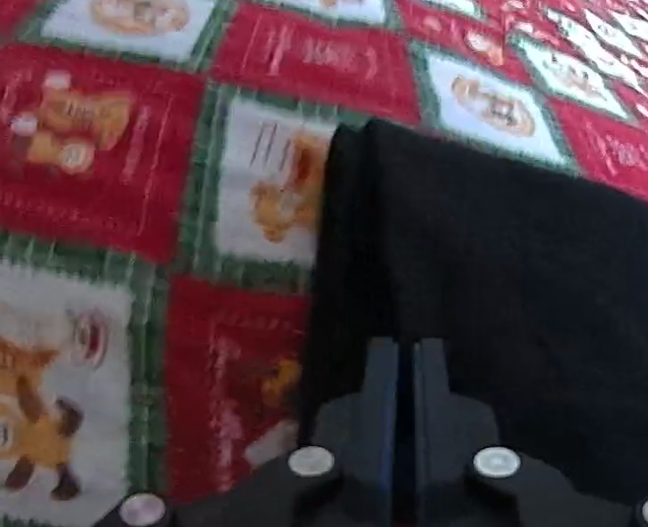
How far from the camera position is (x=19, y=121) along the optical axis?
0.177 meters

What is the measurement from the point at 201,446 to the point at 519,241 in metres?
0.121

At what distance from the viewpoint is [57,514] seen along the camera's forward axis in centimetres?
12.4

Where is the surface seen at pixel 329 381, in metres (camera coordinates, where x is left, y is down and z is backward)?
(-0.001, 0.033, -0.150)

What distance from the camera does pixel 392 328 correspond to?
0.484ft

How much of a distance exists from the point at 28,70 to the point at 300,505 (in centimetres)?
20.5

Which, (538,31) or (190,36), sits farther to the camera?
(538,31)

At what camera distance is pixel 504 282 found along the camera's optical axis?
0.163 metres

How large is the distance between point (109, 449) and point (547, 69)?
14.46 inches

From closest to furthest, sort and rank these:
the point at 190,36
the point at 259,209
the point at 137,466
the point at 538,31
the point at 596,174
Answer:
1. the point at 137,466
2. the point at 259,209
3. the point at 190,36
4. the point at 596,174
5. the point at 538,31

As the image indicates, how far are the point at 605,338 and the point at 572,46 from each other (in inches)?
14.73

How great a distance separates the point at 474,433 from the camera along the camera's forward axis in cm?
8.1

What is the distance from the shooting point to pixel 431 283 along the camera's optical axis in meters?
0.155

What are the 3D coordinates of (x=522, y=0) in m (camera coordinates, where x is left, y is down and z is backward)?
(-0.202, -0.274, -0.492)

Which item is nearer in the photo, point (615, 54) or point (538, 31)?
point (538, 31)

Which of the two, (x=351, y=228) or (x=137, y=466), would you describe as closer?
(x=137, y=466)

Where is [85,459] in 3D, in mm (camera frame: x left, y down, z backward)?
(67, 54, -134)

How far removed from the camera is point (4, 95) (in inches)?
7.14

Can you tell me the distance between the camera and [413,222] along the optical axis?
16.5 cm

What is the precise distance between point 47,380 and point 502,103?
0.264 meters

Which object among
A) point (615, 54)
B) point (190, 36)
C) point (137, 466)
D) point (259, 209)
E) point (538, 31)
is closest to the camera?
point (137, 466)

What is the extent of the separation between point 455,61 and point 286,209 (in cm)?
17.6

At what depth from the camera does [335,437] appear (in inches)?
3.28
